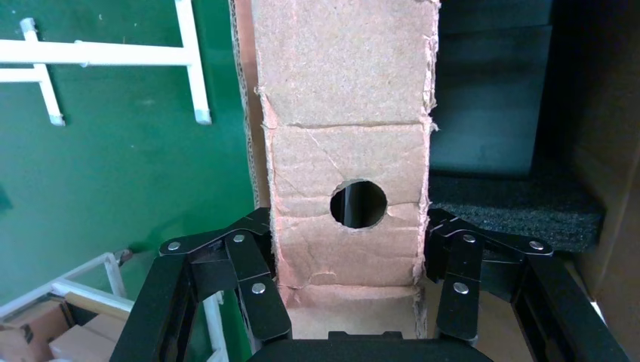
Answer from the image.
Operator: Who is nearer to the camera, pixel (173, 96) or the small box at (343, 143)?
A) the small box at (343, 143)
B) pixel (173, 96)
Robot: A) the small box at (343, 143)
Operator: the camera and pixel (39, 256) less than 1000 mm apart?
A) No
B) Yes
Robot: A) No
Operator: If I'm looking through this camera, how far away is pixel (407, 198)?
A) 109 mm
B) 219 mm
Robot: A) 109 mm
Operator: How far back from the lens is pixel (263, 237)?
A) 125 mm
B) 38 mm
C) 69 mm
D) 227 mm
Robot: A) 125 mm
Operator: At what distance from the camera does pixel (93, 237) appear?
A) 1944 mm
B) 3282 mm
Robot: A) 1944 mm
